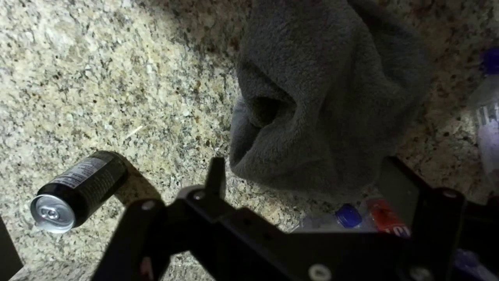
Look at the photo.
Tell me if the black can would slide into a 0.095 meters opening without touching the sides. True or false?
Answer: True
